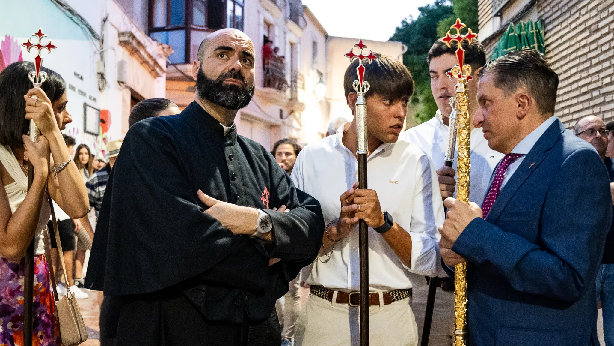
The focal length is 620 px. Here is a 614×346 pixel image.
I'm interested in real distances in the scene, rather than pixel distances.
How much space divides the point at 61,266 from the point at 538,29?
721 centimetres

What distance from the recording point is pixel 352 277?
8.55 ft

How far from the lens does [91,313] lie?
7.64 m

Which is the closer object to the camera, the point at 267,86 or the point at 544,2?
the point at 544,2

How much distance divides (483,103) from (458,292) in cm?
72

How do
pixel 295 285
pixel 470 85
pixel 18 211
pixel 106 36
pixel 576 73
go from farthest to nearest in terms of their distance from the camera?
1. pixel 106 36
2. pixel 576 73
3. pixel 295 285
4. pixel 470 85
5. pixel 18 211

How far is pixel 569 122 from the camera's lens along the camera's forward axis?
23.8 ft

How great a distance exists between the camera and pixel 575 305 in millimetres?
2074

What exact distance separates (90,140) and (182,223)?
949 centimetres

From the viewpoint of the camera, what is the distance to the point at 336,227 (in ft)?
8.27

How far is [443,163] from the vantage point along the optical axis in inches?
123

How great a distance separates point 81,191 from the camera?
9.50 ft

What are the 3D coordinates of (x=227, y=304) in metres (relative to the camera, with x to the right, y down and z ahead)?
(-0.29, 0.48, 2.24)

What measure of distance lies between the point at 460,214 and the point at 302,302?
5723 mm

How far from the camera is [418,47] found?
36.0 metres

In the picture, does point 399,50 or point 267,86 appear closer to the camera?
point 267,86

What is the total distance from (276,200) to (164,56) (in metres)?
15.0

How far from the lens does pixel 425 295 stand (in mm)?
3020

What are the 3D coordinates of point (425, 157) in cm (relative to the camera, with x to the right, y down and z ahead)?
(53, -7, 279)

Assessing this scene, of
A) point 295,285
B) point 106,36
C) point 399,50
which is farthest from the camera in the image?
point 399,50

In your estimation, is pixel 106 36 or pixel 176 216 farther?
pixel 106 36

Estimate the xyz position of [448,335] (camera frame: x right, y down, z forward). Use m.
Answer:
(0.69, 0.79, 2.98)

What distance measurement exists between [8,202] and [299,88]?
86.7 ft
